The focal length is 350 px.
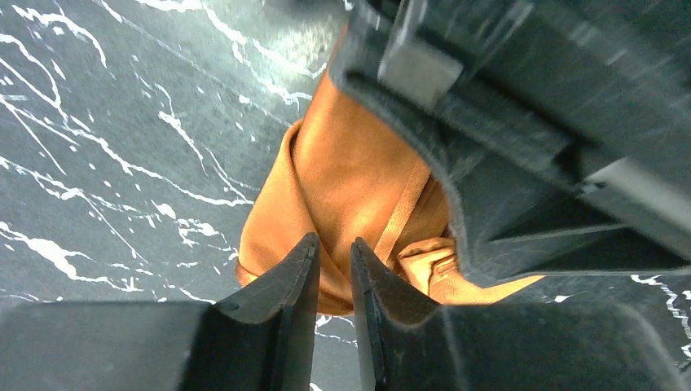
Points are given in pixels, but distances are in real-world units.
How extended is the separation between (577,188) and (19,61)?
0.22 metres

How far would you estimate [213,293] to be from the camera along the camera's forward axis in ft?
0.63

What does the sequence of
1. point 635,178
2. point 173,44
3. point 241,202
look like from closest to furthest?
point 635,178 < point 173,44 < point 241,202

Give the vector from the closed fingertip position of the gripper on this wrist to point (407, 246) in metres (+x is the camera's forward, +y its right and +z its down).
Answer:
(0.013, 0.034, 0.004)

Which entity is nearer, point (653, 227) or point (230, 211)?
point (653, 227)

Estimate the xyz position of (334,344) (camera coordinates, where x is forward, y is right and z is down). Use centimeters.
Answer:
(20.5, -0.3, 8.5)

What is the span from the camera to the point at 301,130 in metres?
0.16

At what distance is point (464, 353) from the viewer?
0.102ft

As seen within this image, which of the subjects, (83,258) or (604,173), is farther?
(83,258)

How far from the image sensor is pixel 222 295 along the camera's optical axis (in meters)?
0.19

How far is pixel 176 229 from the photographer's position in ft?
0.59

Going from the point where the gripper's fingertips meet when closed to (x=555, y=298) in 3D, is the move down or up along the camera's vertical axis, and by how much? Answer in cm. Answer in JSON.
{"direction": "down", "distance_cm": 3.9}

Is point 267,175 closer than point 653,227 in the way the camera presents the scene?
No

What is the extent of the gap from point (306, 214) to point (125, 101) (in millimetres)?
98

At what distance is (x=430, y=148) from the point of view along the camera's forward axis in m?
0.08

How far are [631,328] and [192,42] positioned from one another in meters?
0.17

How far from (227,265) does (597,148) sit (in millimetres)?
170

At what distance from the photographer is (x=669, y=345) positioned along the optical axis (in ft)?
0.69

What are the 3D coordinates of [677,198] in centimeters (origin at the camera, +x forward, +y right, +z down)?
(6.1, 6.0, 0.0)

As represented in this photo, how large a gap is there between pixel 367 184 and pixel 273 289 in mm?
86

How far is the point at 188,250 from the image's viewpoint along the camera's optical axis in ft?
0.61

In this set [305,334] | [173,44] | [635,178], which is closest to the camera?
[635,178]

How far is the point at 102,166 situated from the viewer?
6.70 inches

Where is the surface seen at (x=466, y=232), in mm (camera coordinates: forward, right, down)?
(114, 41, 11)

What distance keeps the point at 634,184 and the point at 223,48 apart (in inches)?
6.02

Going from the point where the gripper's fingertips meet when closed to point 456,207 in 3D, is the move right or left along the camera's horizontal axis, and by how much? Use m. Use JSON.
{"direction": "right", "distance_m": 0.036}

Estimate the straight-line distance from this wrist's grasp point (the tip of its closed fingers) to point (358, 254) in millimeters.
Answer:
34
